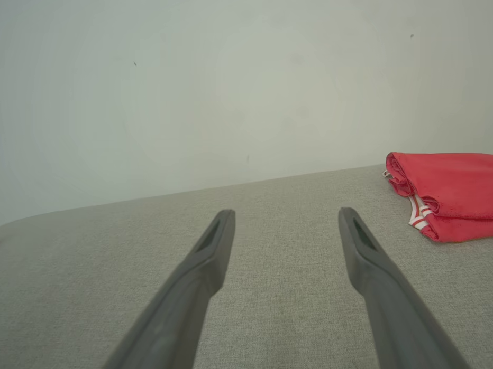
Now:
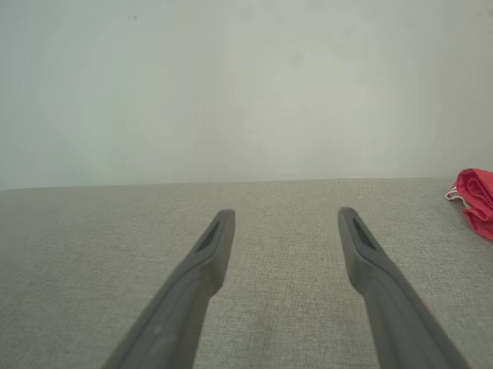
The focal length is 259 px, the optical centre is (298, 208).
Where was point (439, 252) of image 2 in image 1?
[371, 208]
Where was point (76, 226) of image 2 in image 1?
[127, 232]
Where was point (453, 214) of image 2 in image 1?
[385, 185]
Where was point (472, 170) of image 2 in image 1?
[392, 153]
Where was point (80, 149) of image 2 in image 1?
[98, 184]
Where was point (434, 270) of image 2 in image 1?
[366, 218]
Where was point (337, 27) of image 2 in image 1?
[292, 62]
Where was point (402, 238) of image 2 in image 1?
[349, 204]
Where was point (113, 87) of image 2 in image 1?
[123, 130]
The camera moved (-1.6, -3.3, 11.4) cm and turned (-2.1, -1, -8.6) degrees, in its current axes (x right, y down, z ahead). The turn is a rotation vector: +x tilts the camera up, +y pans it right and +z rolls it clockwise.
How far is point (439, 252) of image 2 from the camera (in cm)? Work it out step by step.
In image 1: (371, 208)
Lens distortion: small
Corrected for the turn = (371, 208) rotated by (2.1, 1, 8.6) degrees = (376, 210)
Disparity in x = 376 - 439 = -63 px
Pixels from centre = 376 - 298 = 78 px
Depth = (focal length * move right - pixels from centre * move ahead) / disparity = (259 * (-1.6) - 78 * 11.4) / (-63) = (-414.4 - 889.2) / (-63) = -1303.6 / (-63) = 20.7 cm
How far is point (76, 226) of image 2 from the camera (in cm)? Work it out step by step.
In image 1: (127, 232)
Lens distortion: too large to triangulate
Depth ≈ 24.8 cm
